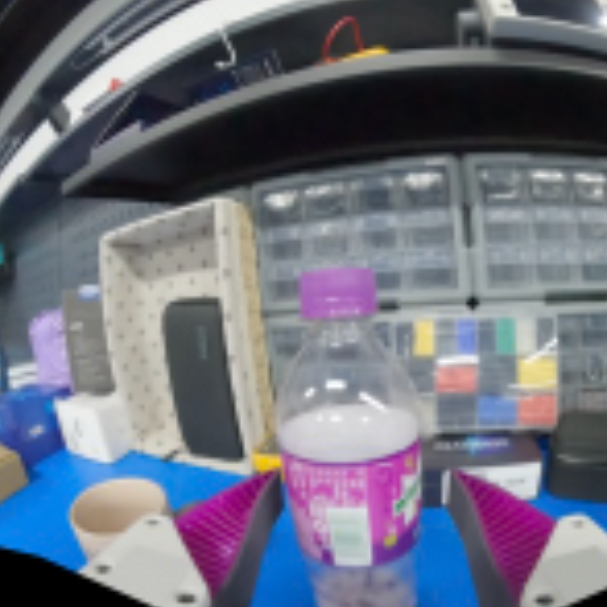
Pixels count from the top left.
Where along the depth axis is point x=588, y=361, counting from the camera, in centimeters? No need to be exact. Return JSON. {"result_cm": 35}
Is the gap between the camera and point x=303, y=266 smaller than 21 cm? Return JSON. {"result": false}
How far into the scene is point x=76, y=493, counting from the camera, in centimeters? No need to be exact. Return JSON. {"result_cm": 37}
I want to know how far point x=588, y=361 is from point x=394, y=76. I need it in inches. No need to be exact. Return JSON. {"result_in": 16}
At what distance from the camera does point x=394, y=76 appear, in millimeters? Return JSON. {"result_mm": 296}
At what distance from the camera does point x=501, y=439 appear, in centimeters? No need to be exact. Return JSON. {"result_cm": 33}
